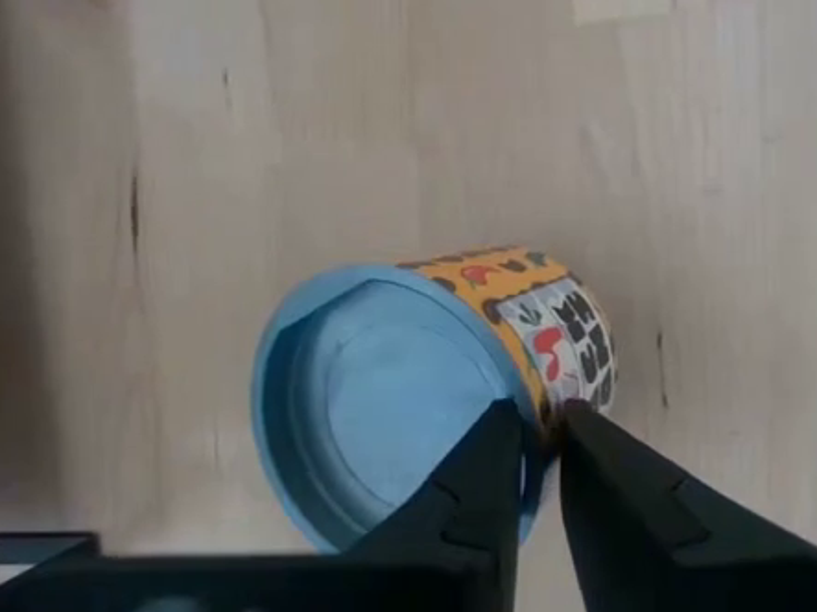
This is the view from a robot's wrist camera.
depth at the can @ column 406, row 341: 11.6cm
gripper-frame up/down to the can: Up: 1.2cm
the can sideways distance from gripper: Left: 2.7cm
